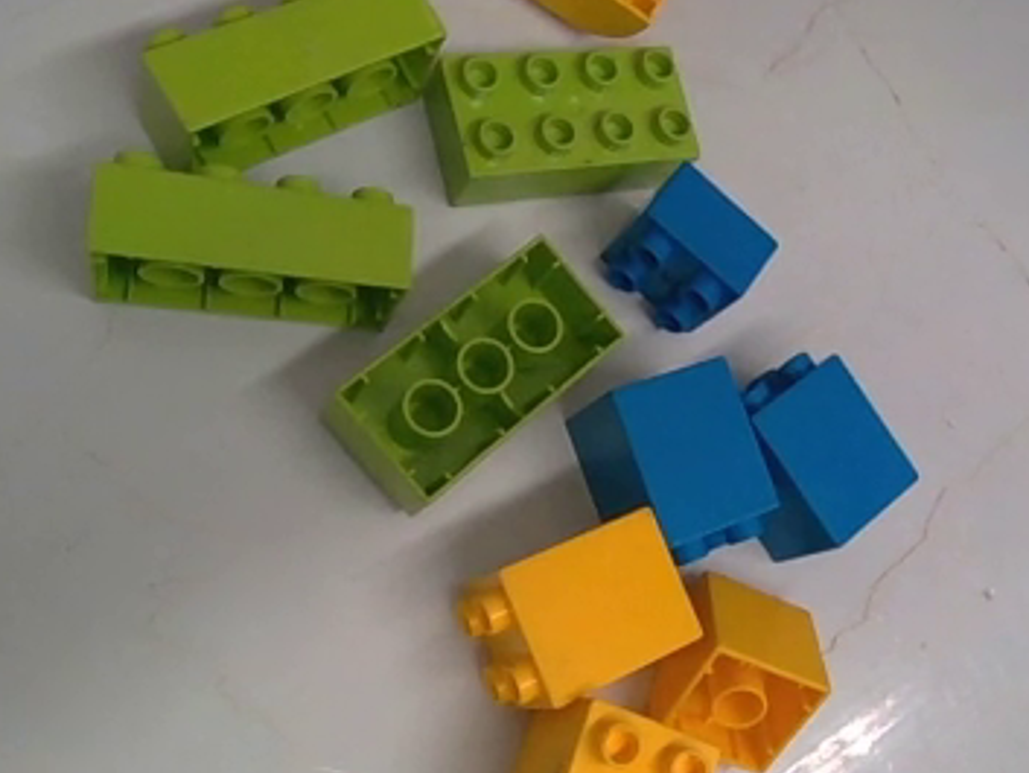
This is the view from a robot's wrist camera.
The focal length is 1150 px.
From the camera's view, would pushing the small blue brick at (692,252) on its left side make it slide toward the long green lego at (427,412)? Answer: no
In a mirrored copy of this image, which would be further right, the green brick at (205,243) or the small blue brick at (692,252)? Answer: the green brick
If this photo were printed on thin paper and viewed from the printed side, on which side would the green brick at (205,243) be: left or right? Answer: left
Reading the photo row by row from the top, which of the green brick at (205,243) or the long green lego at (427,412) would you reach first? Answer: the green brick
